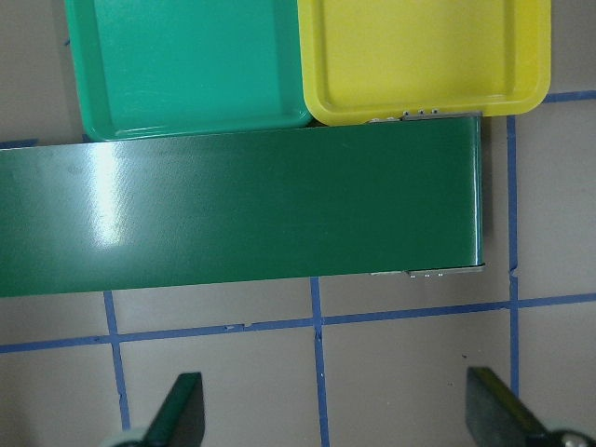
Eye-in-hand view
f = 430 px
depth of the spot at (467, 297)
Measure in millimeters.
Its depth is about 521 mm.
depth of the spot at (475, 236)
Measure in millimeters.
Its depth is about 438 mm.
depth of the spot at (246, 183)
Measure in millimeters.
Its depth is about 428 mm.
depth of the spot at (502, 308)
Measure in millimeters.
Its depth is about 523 mm.
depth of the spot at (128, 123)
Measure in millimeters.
Its depth is about 486 mm.
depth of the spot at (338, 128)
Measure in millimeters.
Its depth is about 422 mm.
